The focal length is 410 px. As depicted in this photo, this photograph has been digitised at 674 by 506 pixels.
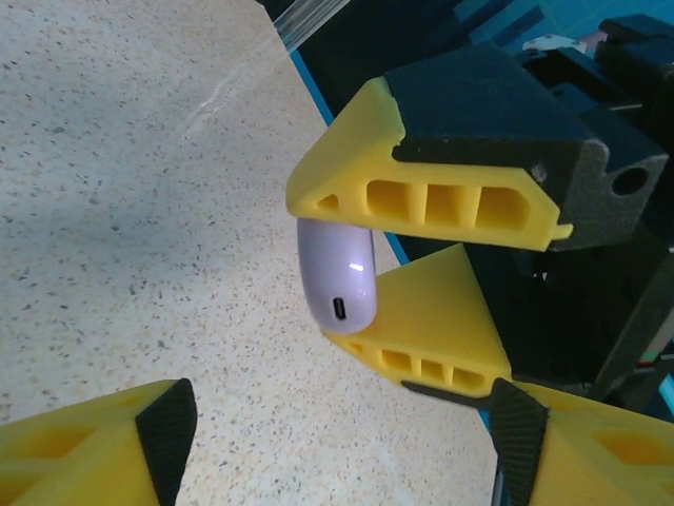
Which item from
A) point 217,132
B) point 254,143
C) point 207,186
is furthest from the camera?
point 254,143

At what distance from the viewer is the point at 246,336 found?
0.861 feet

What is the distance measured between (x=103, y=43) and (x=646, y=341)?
343 mm

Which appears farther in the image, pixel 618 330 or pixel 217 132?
pixel 217 132

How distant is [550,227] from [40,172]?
0.226 m

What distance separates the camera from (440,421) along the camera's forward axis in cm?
43.0

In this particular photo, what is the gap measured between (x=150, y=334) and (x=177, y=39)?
28.2 cm

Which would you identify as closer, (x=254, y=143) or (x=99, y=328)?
(x=99, y=328)

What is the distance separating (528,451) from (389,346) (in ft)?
0.192

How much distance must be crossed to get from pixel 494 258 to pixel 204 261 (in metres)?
0.181

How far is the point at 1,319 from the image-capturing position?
159 millimetres

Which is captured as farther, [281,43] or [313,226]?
[281,43]

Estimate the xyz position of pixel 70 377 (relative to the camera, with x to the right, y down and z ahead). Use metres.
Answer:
(-0.111, 0.052, 0.169)

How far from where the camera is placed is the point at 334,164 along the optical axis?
0.093 metres

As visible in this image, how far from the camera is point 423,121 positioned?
0.082 m

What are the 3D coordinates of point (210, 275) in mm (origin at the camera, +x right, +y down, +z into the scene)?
(-81, 15, 261)

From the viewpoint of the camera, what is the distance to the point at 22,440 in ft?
0.218

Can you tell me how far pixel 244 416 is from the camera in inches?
9.10

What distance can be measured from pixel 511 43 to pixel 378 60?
185mm

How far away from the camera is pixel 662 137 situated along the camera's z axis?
0.289 feet

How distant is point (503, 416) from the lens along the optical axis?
87 millimetres

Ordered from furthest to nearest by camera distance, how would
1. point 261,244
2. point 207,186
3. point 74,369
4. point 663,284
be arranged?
point 261,244
point 207,186
point 74,369
point 663,284

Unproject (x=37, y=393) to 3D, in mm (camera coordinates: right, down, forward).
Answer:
(-116, 55, 157)
